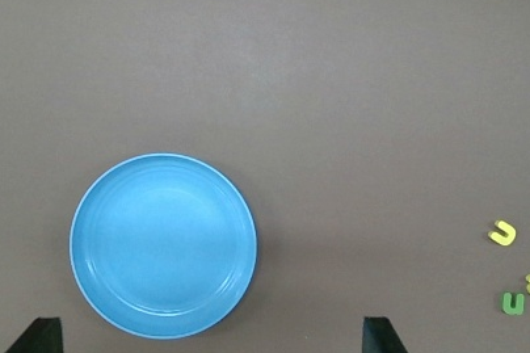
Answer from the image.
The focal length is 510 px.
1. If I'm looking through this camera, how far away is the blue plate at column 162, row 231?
Roughly 55.6 centimetres.
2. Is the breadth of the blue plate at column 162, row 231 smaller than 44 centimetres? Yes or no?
Yes
